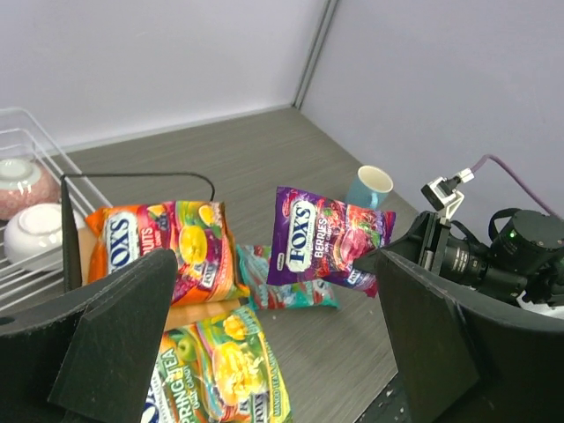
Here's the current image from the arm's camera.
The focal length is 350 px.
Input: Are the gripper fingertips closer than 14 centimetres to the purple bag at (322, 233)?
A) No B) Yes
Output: A) No
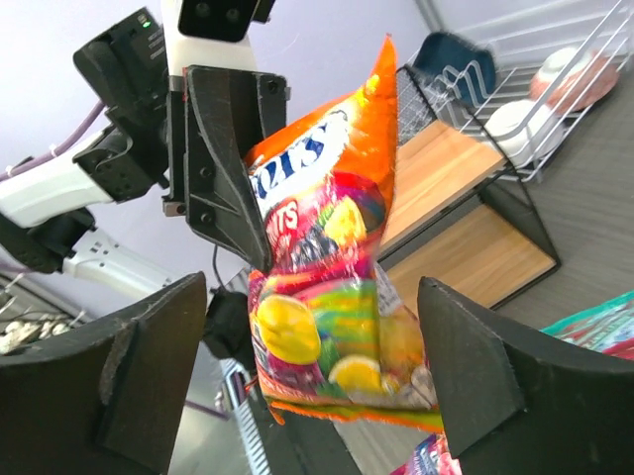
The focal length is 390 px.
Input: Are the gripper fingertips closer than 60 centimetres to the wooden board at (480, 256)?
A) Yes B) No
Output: A) Yes
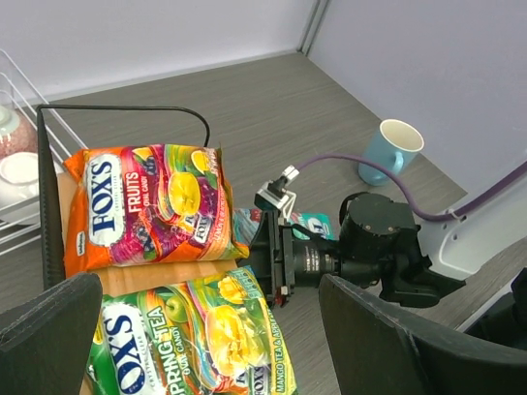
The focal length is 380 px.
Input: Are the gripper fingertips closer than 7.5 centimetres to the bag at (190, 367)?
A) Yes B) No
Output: B) No
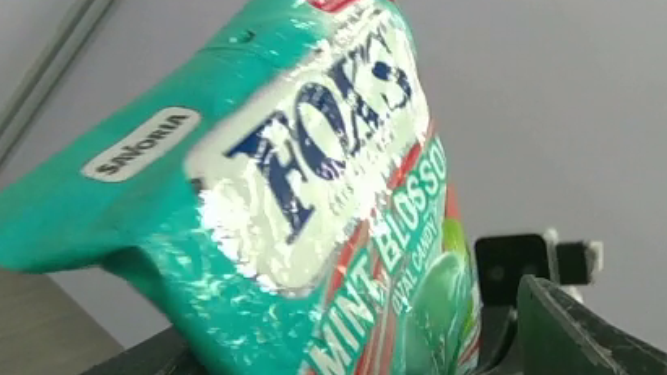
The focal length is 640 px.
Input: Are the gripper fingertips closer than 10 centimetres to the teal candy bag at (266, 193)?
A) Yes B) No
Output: A) Yes
